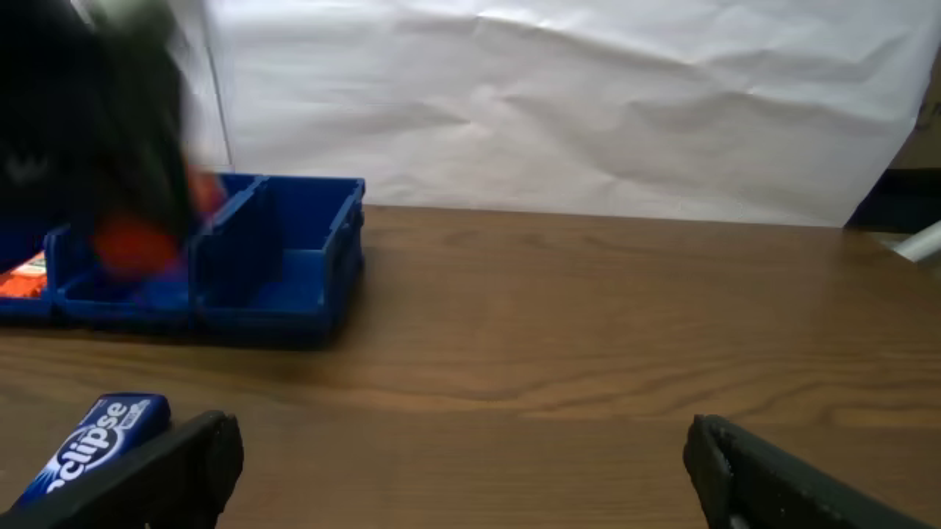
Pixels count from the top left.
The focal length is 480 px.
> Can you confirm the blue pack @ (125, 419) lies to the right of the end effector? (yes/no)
No.
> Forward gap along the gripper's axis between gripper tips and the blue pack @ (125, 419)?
About 121 mm.
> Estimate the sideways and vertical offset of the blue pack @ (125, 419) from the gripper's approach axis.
Left by 196 mm; down by 129 mm.
